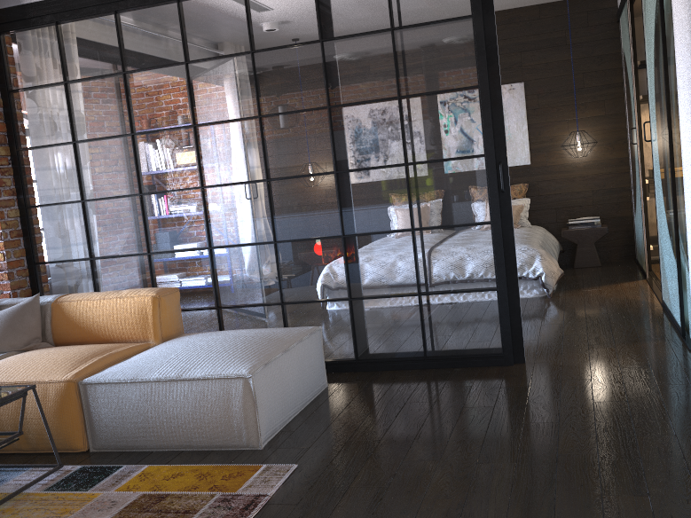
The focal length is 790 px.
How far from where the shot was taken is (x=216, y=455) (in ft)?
11.4

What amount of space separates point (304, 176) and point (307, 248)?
0.43 meters

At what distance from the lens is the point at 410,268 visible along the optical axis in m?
4.53

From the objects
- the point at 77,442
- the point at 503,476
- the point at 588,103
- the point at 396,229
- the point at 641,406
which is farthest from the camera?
the point at 588,103

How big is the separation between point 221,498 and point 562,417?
1.52m

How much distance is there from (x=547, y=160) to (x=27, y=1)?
5344 millimetres

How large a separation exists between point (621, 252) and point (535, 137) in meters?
1.50

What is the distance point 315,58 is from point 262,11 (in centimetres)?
42

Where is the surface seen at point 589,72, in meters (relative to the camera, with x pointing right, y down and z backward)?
(2.51, -1.92, -8.08)

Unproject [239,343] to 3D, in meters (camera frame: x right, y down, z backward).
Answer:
(-0.53, 0.42, -3.90)

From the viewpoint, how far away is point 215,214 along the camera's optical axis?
483 cm

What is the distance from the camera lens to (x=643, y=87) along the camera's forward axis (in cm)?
796

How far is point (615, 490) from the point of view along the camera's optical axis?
2644mm

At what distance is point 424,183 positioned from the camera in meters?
4.45

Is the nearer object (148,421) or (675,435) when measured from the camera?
(675,435)

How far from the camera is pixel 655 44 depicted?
4851mm

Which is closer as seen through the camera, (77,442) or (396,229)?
(77,442)

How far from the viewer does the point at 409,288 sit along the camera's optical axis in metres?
4.55

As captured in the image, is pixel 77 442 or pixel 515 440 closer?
pixel 515 440

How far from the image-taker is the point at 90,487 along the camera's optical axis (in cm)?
322

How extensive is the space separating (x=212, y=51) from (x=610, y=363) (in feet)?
9.52

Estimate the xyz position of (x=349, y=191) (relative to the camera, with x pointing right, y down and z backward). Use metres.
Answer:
(0.03, -0.39, -4.57)

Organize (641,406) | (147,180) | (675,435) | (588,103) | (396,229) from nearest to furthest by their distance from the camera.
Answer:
(675,435), (641,406), (396,229), (147,180), (588,103)
